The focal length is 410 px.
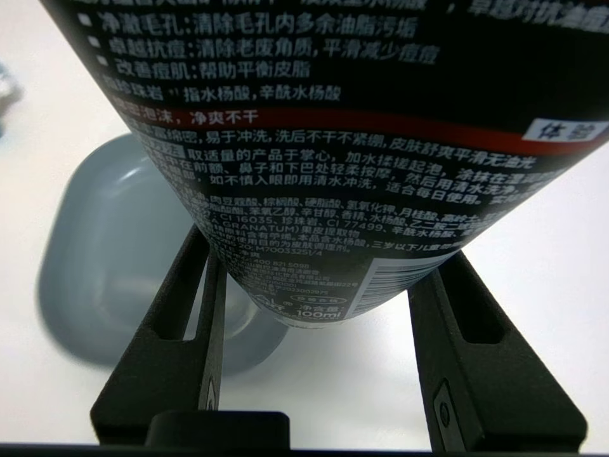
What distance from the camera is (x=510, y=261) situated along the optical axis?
0.798 ft

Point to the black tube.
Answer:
(349, 127)

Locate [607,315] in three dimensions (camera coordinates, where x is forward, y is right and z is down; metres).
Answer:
(0.234, 0.164, 0.047)

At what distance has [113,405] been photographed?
0.070 m

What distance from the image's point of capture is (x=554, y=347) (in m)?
0.226

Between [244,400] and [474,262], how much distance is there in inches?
5.85

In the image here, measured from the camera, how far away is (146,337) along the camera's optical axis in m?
0.082

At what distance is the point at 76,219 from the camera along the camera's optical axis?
22.4 centimetres

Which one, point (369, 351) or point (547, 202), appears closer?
point (369, 351)

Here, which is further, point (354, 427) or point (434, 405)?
point (354, 427)

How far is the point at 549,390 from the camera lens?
78 millimetres

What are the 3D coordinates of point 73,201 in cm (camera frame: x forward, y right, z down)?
(22.2, -13.0, -1.5)

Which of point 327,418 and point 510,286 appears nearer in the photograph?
point 327,418

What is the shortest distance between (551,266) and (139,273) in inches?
9.20

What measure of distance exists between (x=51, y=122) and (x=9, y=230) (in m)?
0.078

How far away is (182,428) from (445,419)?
0.055 metres

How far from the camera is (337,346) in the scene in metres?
0.220

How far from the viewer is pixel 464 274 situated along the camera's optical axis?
0.337 feet
